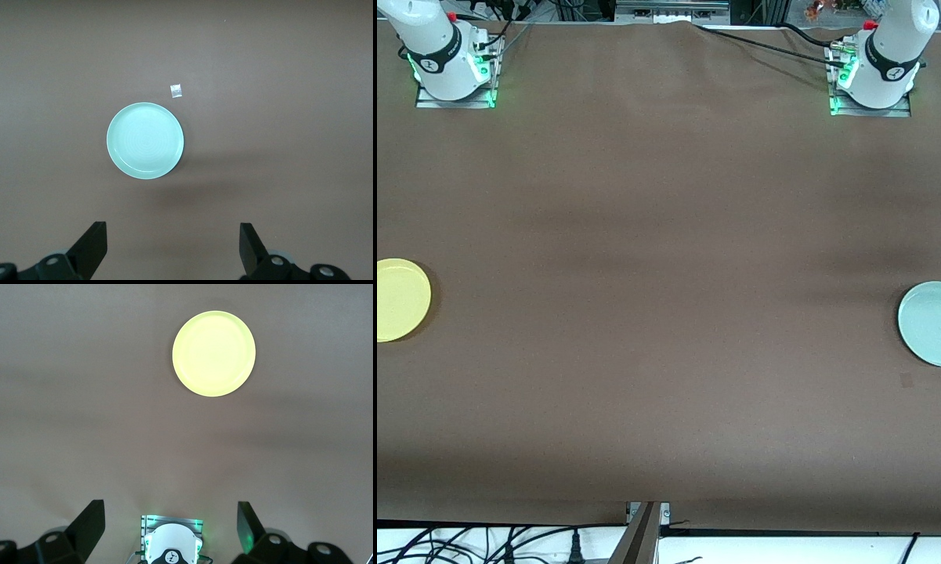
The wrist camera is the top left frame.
In the wrist cam, what up/down offset separates the end effector's pointing axis from the small pale scrap at [176, 91]? (Unit: centimetres) Number only. Use signs: + is down.
-15.1

If the end effector travels 60 cm straight along where it's pointed, does it stop short of the small pale scrap at [176, 91]?
No.

